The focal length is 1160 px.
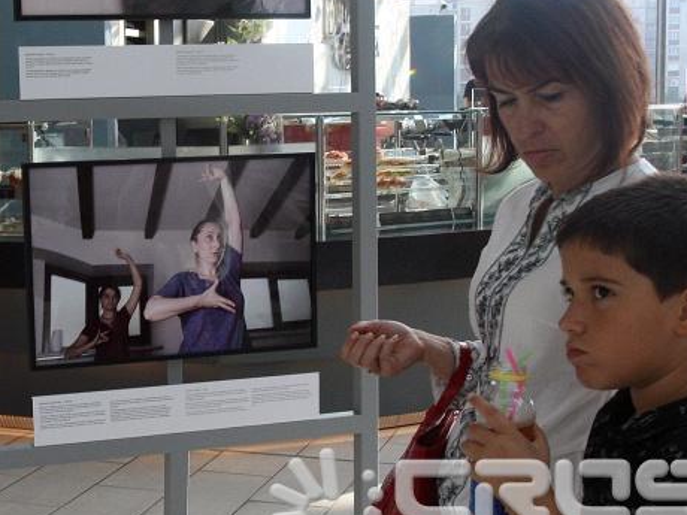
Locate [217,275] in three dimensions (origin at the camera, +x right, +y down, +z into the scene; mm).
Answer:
(-234, 33, 2140)

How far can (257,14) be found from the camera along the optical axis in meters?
2.15

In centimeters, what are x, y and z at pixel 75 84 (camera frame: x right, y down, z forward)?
(-45, -29, 194)

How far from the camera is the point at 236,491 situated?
464 centimetres

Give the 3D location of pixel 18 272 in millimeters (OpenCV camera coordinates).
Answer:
(-1487, 68, 5214)

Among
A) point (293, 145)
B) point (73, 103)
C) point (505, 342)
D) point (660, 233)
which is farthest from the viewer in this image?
point (293, 145)

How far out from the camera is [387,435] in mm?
5491

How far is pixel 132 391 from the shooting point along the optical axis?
2.03m

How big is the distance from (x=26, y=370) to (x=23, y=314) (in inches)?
11.7

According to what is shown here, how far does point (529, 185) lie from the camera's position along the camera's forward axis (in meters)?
1.74

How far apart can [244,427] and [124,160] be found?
53 cm

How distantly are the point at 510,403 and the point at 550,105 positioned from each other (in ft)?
1.28

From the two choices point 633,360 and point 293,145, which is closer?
point 633,360

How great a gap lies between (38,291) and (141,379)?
3513mm

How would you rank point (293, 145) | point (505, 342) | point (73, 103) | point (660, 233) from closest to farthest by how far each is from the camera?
point (660, 233)
point (505, 342)
point (73, 103)
point (293, 145)

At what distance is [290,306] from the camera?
221 cm

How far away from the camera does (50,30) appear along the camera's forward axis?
8009mm

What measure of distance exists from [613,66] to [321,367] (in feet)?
13.4

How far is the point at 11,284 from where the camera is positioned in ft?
17.4

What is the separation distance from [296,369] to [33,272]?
332 cm

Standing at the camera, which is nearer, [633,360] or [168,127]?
[633,360]

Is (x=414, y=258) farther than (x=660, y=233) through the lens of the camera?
Yes

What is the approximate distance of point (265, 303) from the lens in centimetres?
218
